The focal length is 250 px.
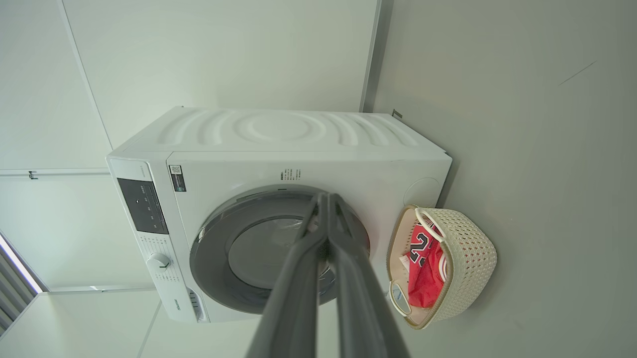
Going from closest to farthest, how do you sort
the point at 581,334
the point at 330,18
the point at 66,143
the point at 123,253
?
the point at 581,334 < the point at 330,18 < the point at 66,143 < the point at 123,253

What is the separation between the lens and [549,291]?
436 millimetres

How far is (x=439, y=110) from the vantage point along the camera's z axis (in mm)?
764

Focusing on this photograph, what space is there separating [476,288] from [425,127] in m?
0.53

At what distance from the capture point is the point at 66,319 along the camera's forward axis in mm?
1693

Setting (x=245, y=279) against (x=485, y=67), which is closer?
(x=485, y=67)

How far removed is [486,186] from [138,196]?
0.84 metres

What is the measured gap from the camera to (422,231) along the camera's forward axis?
0.64 meters

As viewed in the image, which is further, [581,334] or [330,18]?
[330,18]

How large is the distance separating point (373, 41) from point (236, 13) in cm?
57.0

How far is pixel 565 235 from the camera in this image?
0.41 m

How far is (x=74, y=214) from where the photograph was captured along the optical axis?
157.5cm

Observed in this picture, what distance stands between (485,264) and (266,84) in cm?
105.7

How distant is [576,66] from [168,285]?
1095 millimetres

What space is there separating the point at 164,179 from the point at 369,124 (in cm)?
63.0

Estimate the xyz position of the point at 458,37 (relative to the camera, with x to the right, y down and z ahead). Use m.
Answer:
(0.398, -0.464, 0.677)

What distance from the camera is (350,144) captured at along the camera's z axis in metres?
0.64

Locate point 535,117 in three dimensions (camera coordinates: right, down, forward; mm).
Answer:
(429, -164, 466)

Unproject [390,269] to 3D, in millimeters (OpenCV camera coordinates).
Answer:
(230, 222, 774)

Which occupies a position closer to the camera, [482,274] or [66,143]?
[482,274]

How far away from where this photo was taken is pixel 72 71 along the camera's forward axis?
108.6 centimetres

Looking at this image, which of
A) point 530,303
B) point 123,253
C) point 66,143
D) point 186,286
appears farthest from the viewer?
point 123,253

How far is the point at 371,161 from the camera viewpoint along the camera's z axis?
0.60 metres
